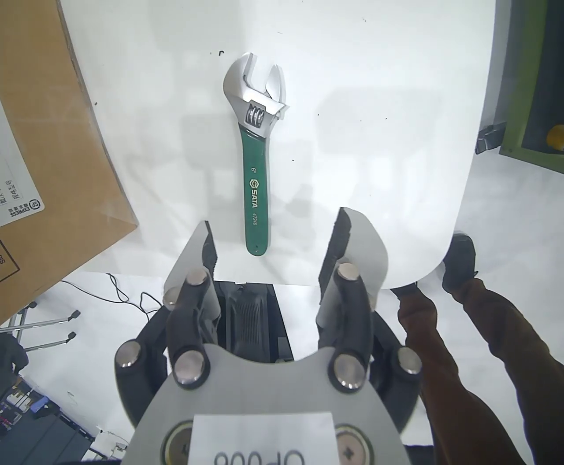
**Question:** Which is the more distant of pixel x=167, y=27 and pixel x=204, y=330?
**Answer:** pixel x=167, y=27

**Question:** Which sits further from the lens, pixel x=150, y=50 or pixel x=103, y=207?
**Answer:** pixel x=103, y=207

**Question:** How far does the camera sit from pixel x=428, y=49? I need it in cm. Just the number.
**Answer:** 11.1

**Question:** What's the distance from my viewpoint to pixel x=108, y=90? I need it in cm. Just the number.
**Answer:** 16.2

**Question:** How far does pixel x=443, y=312 lie from the point of view of this shot? I need it in cm. Just the number.
**Answer:** 90.8

